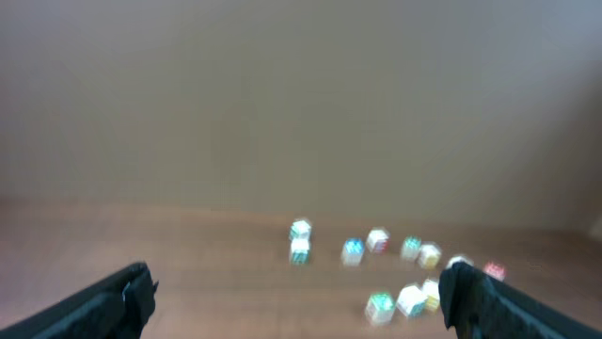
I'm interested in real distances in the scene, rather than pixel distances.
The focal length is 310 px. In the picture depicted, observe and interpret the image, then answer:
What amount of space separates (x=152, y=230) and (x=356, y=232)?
1.376 feet

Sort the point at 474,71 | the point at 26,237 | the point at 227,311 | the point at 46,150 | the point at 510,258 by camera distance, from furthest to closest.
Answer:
the point at 510,258 > the point at 474,71 > the point at 46,150 > the point at 26,237 > the point at 227,311

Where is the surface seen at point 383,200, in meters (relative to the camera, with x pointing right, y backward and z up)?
(0.197, -0.743, -0.072)

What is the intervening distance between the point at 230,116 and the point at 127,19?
0.765ft

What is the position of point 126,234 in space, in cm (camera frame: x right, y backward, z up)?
(-31.9, -55.1, -11.7)

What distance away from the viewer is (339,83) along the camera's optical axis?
61.0 centimetres

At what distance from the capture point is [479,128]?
700 millimetres

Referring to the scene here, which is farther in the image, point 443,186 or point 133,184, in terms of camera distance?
point 443,186

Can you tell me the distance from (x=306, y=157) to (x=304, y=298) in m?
0.294

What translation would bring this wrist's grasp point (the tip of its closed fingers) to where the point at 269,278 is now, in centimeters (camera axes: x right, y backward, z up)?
(-5.4, -41.8, -14.7)

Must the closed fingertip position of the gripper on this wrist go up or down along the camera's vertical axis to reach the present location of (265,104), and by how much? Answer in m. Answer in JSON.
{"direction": "up", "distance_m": 0.165}

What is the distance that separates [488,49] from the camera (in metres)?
0.623

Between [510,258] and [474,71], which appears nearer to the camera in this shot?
[474,71]

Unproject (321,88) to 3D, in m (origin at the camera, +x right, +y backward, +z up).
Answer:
(0.038, -0.610, 0.162)

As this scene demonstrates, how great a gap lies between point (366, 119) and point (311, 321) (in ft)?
1.335

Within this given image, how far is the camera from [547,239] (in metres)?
0.807

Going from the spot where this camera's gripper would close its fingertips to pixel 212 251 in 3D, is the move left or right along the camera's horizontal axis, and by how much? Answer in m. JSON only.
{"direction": "left", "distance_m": 0.162}

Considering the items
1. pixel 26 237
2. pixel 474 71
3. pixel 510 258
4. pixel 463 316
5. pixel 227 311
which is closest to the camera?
pixel 463 316

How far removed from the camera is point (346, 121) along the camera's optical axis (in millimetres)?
646

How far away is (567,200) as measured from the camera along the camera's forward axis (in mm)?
835

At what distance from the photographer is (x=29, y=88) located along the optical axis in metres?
0.533

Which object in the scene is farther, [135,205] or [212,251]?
[135,205]

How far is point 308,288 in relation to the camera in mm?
506

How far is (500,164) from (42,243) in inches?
37.95

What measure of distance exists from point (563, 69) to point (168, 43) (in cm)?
82.5

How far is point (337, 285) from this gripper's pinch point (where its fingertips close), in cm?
46.3

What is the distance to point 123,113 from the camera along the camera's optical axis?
57.3 centimetres
